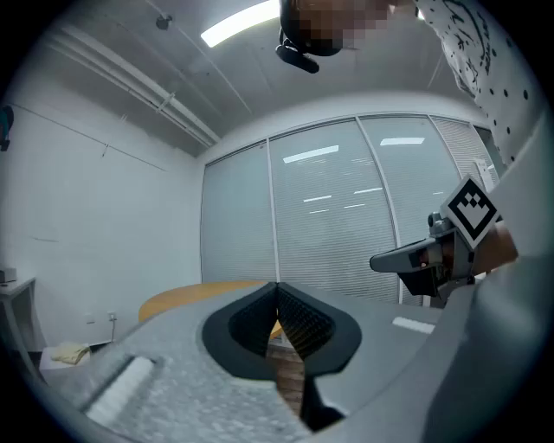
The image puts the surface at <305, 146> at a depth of 135 centimeters.
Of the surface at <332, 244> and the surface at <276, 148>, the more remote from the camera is the surface at <276, 148>.
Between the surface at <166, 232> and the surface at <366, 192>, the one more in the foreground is the surface at <366, 192>.
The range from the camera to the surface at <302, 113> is 143 centimeters.
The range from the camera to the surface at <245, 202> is 148 centimeters.
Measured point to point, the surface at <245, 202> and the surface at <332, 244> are 103 centimeters apart.
